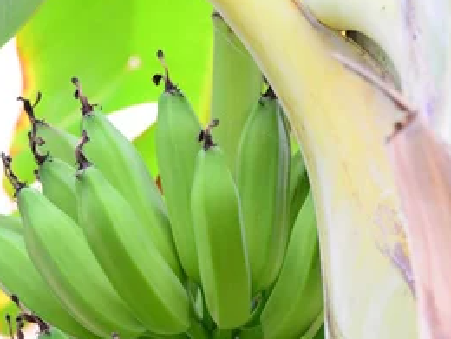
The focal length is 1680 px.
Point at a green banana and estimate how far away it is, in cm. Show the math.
Location: (177, 166)
Edge pixels: (160, 53), (191, 280)
Size in the image = √((191 - 160)² + (280 - 53)²) = 229 px
Actual size ≈ 15.1 cm
Distance = focal length × actual size / size in the image = 1680 × 15.1 / 229 = 110.8 cm
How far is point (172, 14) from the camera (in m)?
1.538
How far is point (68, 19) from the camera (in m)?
1.531
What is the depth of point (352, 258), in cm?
85.5
